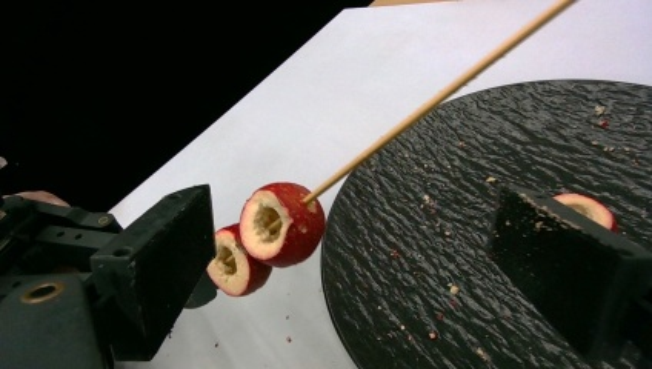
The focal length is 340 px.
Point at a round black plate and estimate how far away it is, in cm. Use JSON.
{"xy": [549, 136], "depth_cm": 19.3}
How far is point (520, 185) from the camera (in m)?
0.185
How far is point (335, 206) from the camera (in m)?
0.223
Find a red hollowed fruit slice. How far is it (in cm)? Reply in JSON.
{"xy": [265, 223], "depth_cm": 12.0}
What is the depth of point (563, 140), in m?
0.187
